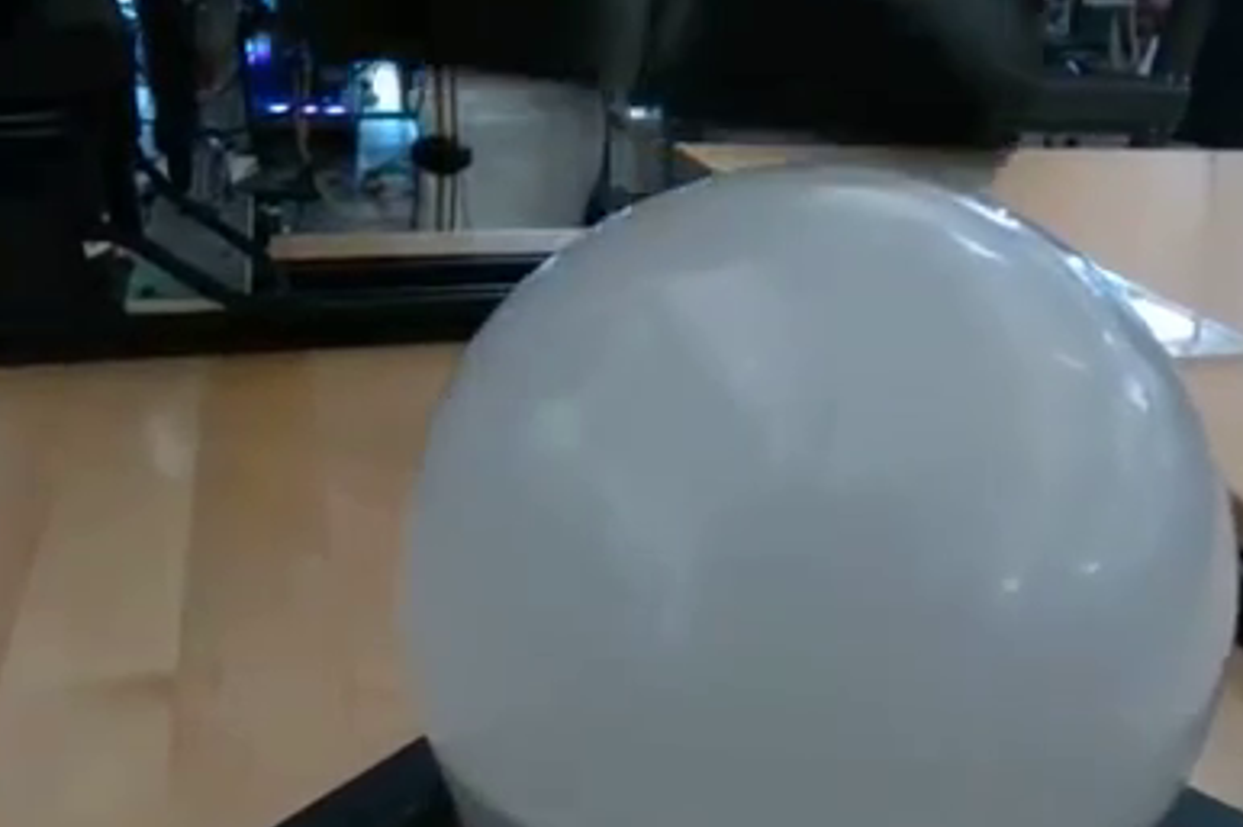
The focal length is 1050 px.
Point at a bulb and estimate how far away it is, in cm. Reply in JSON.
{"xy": [819, 587], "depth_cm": 5.7}
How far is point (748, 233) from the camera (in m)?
0.07
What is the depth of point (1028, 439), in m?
0.06
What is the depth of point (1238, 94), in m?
4.46
